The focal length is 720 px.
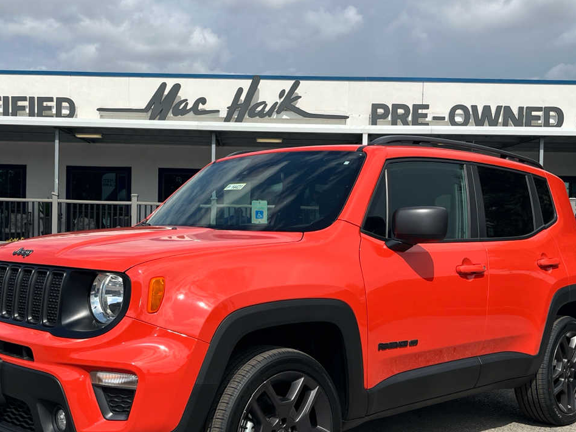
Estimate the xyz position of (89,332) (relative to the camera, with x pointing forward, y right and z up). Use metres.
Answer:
(2.85, -0.80, -0.47)

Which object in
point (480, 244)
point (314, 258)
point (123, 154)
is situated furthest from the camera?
point (123, 154)

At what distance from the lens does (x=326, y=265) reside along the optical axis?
3.36 meters

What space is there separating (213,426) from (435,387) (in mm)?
1441

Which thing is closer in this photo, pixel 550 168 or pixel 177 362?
pixel 177 362

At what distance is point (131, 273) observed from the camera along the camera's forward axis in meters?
2.83

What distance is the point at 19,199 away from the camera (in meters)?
14.5

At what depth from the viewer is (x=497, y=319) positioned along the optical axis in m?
4.25

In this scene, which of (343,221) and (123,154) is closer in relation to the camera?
(343,221)

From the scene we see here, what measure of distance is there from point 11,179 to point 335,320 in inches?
718

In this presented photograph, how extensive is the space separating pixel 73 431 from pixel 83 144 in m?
17.8

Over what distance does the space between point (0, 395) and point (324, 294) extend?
4.94 feet

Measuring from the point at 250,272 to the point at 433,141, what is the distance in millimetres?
1866

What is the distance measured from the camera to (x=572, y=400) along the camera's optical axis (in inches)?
195

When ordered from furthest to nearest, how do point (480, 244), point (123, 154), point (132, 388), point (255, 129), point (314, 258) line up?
1. point (123, 154)
2. point (255, 129)
3. point (480, 244)
4. point (314, 258)
5. point (132, 388)

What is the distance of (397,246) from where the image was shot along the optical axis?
3681 millimetres

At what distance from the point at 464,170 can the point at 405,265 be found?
3.20 ft

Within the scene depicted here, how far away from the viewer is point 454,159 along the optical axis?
4.35 meters

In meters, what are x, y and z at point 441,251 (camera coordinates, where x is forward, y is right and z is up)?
(3.96, 0.84, -0.20)

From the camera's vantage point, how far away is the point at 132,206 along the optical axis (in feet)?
48.0

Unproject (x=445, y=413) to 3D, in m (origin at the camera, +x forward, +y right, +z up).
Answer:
(5.17, 1.13, -1.42)

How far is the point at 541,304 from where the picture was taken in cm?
461

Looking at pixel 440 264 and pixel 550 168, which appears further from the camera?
pixel 550 168
